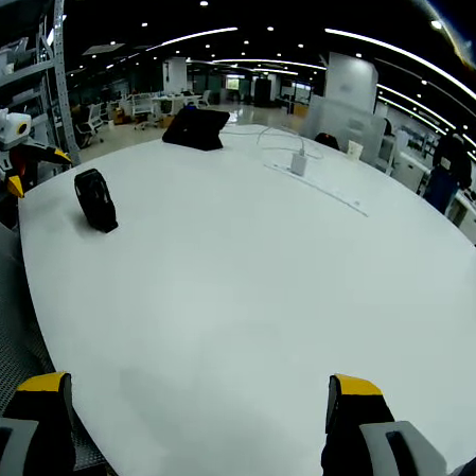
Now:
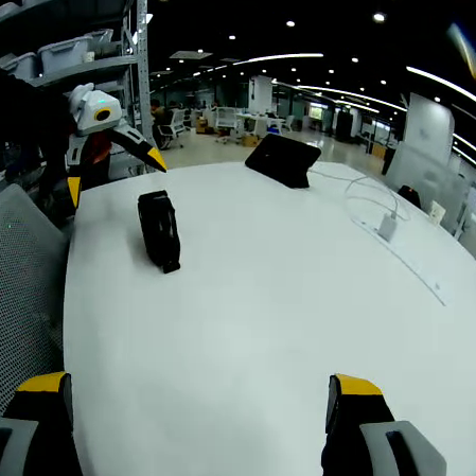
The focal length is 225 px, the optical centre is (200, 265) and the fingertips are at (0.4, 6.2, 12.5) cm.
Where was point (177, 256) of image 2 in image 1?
[114, 216]
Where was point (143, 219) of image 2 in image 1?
[80, 194]
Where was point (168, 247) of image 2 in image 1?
[105, 211]
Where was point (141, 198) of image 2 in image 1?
[76, 178]
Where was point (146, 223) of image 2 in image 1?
[84, 195]
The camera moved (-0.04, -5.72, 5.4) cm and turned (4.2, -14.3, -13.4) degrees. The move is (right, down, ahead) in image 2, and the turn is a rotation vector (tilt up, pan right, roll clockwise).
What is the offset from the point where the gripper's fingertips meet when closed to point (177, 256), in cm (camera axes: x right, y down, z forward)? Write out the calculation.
In image 1: (114, 216)
Lens distortion: too large to triangulate
Estimated depth ≈ 30.4 cm
Right of the camera = (x − centre x) × depth ÷ focal length = (177 − 200) × 30.4 ÷ 225 = -3.1 cm
Down from the camera = (y − centre y) × depth ÷ focal length = (256 − 265) × 30.4 ÷ 225 = -1.2 cm
From the fingertips = (right, down, depth) − fingertips = (-3.1, -1.2, 30.4) − (0.4, 6.2, 12.5) = (-3.5, -7.4, 17.9) cm
Between the fingers? no
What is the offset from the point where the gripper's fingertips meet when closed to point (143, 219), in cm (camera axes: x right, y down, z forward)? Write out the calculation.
In image 1: (80, 194)
Lens distortion: too large to triangulate
Estimated depth ≈ 29.6 cm
Right of the camera ≈ -7.8 cm
Down from the camera ≈ -6.3 cm
From the fingertips = (right, down, depth) − fingertips = (-7.8, -6.3, 29.6) − (0.4, 6.2, 12.5) = (-8.2, -12.5, 17.1) cm
Between the fingers? no
